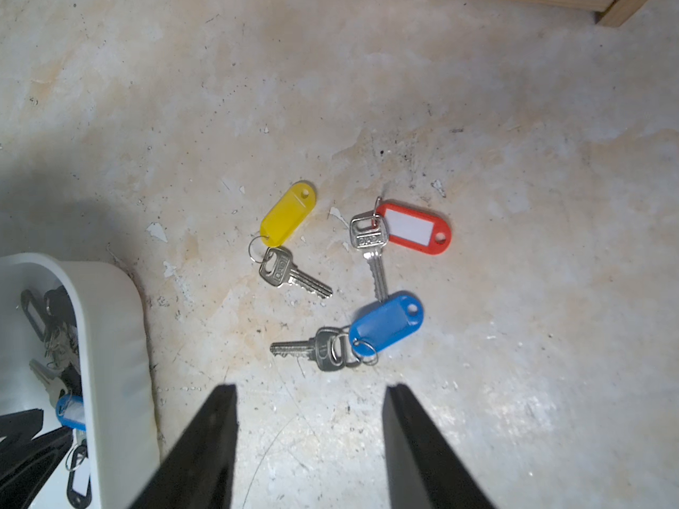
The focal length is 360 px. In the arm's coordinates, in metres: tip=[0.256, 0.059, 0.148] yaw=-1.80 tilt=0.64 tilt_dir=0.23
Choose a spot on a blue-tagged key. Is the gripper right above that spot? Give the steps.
Blue-tagged key: pixel (392, 320)
Going straight down, the gripper lands at: (365, 312)
Gap right in the picture ≈ 0.016 m
Gap up in the picture ≈ -0.003 m
Picture right, in the arm's axes = (cos(yaw), sin(yaw)) = (cos(-1.80), sin(-1.80)) = (-0.227, -0.974)
Picture up, in the arm's axes = (-sin(yaw), cos(yaw)) = (0.974, -0.227)
Move = gap right × picture right + gap up × picture up = 0.016 × (-0.227, -0.974) + (-0.003) × (0.974, -0.227) = (-0.007, -0.015) m
Target = tip + move = (0.256, 0.059) + (-0.007, -0.015) = (0.249, 0.044) m
Distance to move = √((-0.007)² + (-0.015)²) = 0.017 m
Lined up (within 0.02 m)? 0.017 < 0.02, so yes
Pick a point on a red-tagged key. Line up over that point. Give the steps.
Red-tagged key: pixel (420, 229)
Going straight down, the gripper lands at: (365, 312)
Gap right in the picture ≈ 0.034 m
Gap up in the picture ≈ 0.048 m
Picture right, in the arm's axes = (cos(yaw), sin(yaw)) = (cos(-1.80), sin(-1.80)) = (-0.227, -0.974)
Picture up, in the arm's axes = (-sin(yaw), cos(yaw)) = (0.974, -0.227)
Move = gap right × picture right + gap up × picture up = 0.034 × (-0.227, -0.974) + 0.048 × (0.974, -0.227) = (0.039, -0.044) m
Target = tip + move = (0.256, 0.059) + (0.039, -0.044) = (0.295, 0.015) m
Distance to move = √(0.039² + (-0.044)²) = 0.059 m
Lined up to begin with (within 0.02 m)? 0.059 ≥ 0.02, so no
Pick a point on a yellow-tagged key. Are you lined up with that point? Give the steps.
Yellow-tagged key: pixel (293, 207)
Going straight down, the gripper lands at: (365, 312)
Gap right in the picture ≈ -0.048 m
Gap up in the picture ≈ 0.063 m
Picture right, in the arm's axes = (cos(yaw), sin(yaw)) = (cos(-1.80), sin(-1.80)) = (-0.227, -0.974)
Picture up, in the arm's axes = (-sin(yaw), cos(yaw)) = (0.974, -0.227)
Move = gap right × picture right + gap up × picture up = -0.048 × (-0.227, -0.974) + 0.063 × (0.974, -0.227) = (0.072, 0.032) m
Target = tip + move = (0.256, 0.059) + (0.072, 0.032) = (0.328, 0.091) m
Distance to move = √(0.072² + 0.032²) = 0.079 m
Lined up (within 0.02 m)? 0.079 ≥ 0.02, so no
